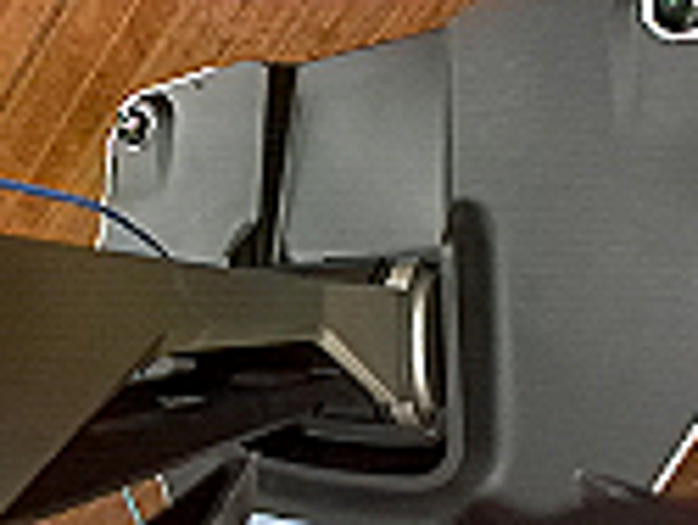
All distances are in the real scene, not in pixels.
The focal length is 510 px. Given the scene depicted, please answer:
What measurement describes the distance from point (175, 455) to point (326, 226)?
33.3 cm

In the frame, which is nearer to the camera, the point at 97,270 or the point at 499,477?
the point at 97,270

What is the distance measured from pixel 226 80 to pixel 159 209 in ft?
0.521

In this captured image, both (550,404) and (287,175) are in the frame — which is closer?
(550,404)

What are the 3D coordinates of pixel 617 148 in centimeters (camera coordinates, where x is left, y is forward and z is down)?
(-20.0, 38.0, -8.6)

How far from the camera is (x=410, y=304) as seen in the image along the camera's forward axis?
13.10 inches

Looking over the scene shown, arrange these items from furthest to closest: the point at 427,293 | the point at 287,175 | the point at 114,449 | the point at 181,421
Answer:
the point at 287,175 > the point at 427,293 > the point at 181,421 > the point at 114,449

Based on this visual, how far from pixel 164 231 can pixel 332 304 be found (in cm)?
33.9

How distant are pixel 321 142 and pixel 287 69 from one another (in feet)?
0.312

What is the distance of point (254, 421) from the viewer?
226 mm

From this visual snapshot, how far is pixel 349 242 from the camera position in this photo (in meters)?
0.483

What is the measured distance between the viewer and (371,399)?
320 millimetres

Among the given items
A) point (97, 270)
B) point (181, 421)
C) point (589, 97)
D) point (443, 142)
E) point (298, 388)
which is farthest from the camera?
point (443, 142)

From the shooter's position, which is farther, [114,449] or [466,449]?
[466,449]

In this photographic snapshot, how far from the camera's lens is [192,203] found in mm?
534

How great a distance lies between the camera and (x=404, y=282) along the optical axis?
0.341 m

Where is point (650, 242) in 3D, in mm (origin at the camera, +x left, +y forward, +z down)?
(-214, 362, -14)

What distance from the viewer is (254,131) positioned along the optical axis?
1.702 feet

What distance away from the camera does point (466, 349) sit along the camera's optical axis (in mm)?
369

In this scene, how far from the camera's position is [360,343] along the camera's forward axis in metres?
0.288

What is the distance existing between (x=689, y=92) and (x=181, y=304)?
384 millimetres

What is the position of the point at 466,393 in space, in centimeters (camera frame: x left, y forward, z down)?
(-8.4, 36.5, 9.5)

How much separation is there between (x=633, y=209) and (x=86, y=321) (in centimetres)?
36.7
